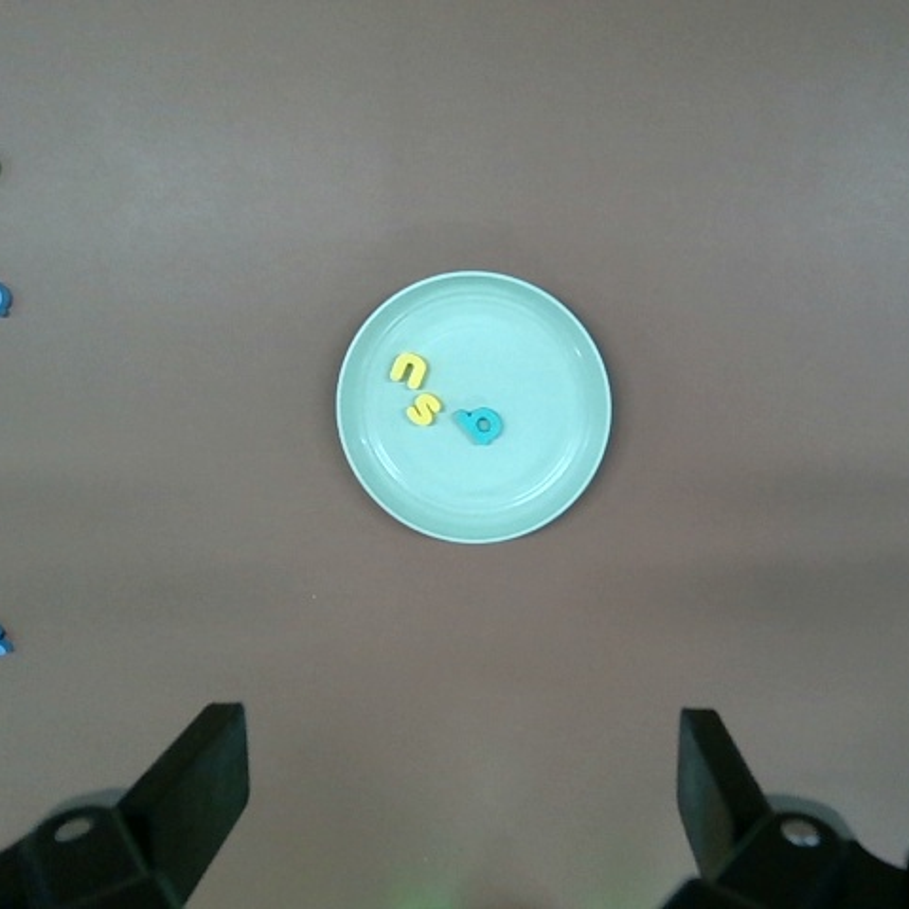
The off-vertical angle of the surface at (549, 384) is 84 degrees.
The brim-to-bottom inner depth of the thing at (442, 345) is 1.7 centimeters.
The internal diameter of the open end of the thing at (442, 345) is 18.7 centimeters.
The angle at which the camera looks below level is 77 degrees.
